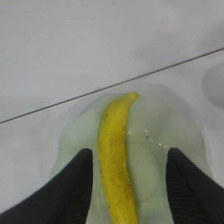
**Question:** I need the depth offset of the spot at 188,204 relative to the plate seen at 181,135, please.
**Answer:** -25 centimetres

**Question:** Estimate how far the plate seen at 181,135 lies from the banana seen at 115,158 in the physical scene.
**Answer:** 10 centimetres

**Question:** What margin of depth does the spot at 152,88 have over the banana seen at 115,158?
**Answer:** 6 centimetres

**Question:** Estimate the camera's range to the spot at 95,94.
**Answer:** 39 centimetres

